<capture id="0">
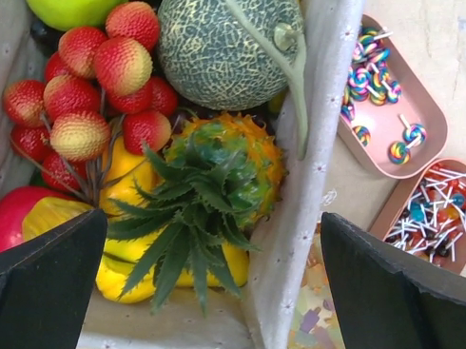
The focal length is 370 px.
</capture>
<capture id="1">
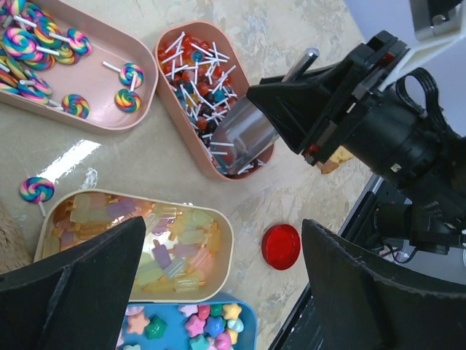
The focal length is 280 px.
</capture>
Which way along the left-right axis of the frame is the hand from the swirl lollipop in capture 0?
Left.

